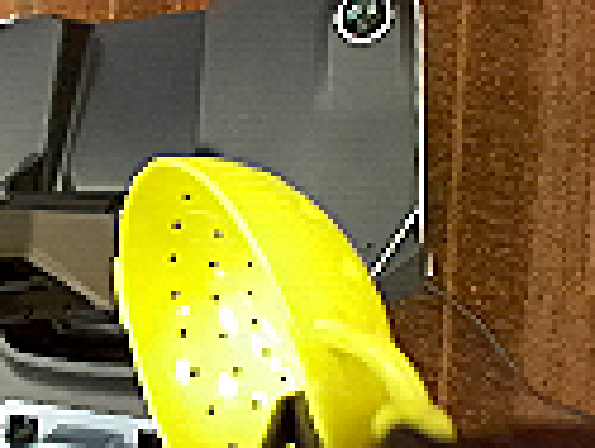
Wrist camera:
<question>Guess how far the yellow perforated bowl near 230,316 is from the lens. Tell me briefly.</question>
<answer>It's about 20.7 cm away.</answer>
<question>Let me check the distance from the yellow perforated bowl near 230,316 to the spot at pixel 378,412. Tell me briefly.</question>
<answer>Estimated: 11.5 cm.</answer>
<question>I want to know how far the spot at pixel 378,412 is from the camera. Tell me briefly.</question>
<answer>10.4 cm, roughly.</answer>
